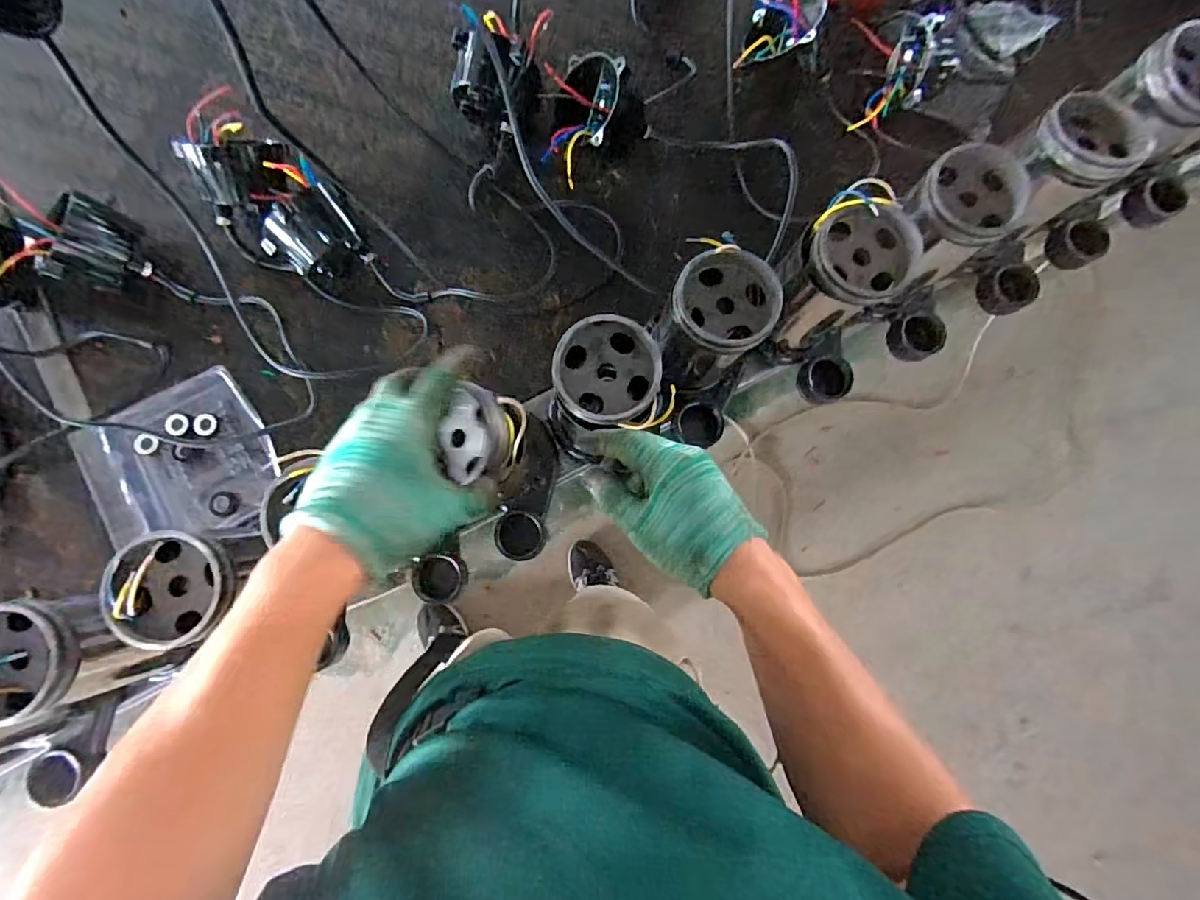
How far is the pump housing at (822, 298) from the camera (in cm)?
55.3
